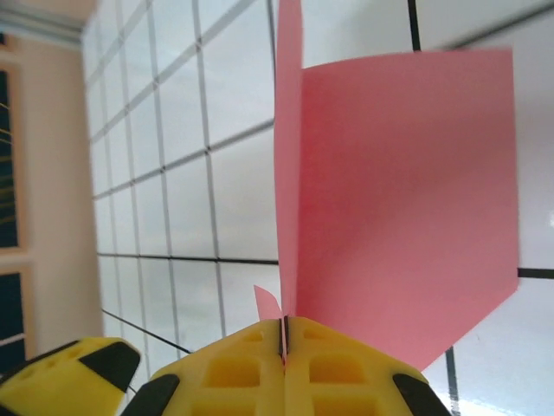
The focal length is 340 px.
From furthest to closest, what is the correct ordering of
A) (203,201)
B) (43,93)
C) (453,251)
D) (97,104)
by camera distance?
1. (43,93)
2. (97,104)
3. (203,201)
4. (453,251)

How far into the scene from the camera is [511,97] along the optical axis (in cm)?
13.7

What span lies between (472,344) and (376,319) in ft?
0.15

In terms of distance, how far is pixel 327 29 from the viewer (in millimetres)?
203

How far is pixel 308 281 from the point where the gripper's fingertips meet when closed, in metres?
0.12

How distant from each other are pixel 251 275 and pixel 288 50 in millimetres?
168

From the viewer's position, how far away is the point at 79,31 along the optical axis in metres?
0.64

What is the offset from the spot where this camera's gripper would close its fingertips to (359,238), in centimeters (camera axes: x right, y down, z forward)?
(4.3, -2.0, 9.2)

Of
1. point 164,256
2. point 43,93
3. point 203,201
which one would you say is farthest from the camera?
point 43,93

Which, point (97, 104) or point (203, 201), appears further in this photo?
point (97, 104)

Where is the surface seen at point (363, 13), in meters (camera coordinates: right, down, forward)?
(0.047, -0.108, 0.185)

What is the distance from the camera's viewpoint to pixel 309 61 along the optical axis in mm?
215

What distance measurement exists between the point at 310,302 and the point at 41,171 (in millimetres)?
609

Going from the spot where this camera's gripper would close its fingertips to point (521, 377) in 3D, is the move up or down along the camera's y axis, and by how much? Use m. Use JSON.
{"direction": "down", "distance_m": 0.034}

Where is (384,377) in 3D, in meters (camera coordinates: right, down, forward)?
(0.020, 0.030, 0.062)

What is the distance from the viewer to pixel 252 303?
0.900ft

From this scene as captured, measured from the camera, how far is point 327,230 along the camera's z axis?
19.8 centimetres

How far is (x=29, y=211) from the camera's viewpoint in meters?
0.59

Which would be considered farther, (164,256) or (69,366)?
(164,256)

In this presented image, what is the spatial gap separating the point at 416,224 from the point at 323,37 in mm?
126

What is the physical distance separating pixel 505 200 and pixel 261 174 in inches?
6.27

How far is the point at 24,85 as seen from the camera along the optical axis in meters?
0.60

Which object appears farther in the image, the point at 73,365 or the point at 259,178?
the point at 259,178

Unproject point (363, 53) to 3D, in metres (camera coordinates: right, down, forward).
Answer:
(0.047, -0.086, 0.186)

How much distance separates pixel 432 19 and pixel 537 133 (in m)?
0.07

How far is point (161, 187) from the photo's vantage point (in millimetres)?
393

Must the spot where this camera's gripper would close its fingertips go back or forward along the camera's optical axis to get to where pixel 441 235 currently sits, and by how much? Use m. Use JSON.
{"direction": "forward", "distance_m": 0.064}
